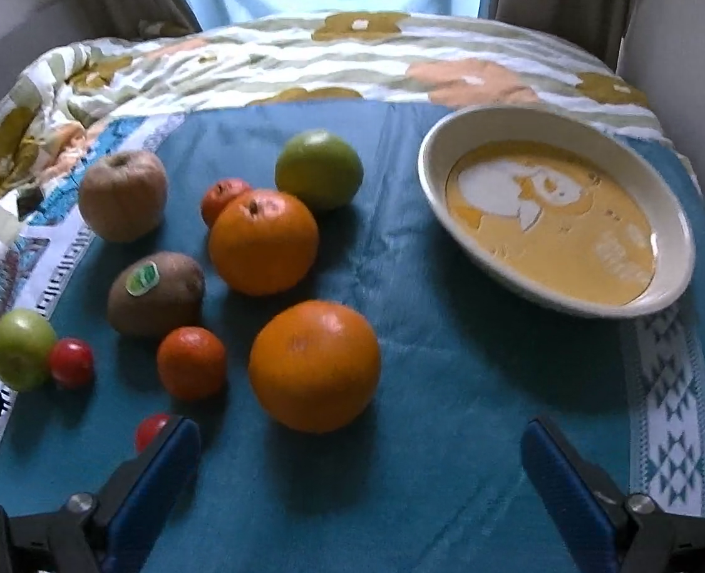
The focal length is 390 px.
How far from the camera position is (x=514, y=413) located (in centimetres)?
16.6

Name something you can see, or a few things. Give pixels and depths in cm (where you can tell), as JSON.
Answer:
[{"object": "big orange", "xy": [315, 365], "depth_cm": 14.5}, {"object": "small tomato", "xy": [151, 428]}, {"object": "empty bowl", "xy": [677, 235], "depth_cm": 19.2}]

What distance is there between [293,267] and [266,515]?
0.404 feet

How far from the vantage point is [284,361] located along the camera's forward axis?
0.485 ft

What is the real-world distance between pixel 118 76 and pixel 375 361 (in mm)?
1230

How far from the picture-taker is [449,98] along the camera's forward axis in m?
0.675

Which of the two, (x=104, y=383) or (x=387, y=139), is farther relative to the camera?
(x=387, y=139)

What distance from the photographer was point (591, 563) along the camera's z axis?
2.21 inches

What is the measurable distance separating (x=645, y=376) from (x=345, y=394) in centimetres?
17.1

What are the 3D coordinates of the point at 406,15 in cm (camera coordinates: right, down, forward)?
(15.7, -81.7, 93.6)

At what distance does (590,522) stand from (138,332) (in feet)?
0.705

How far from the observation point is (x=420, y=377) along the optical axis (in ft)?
0.595

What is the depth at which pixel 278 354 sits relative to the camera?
150 mm

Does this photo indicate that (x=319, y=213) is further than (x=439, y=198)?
Yes

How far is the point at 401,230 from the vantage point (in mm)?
236

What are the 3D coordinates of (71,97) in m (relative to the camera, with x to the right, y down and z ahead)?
(-0.810, -0.562, 0.788)

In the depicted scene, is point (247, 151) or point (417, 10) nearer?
point (247, 151)

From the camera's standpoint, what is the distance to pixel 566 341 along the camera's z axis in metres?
0.185
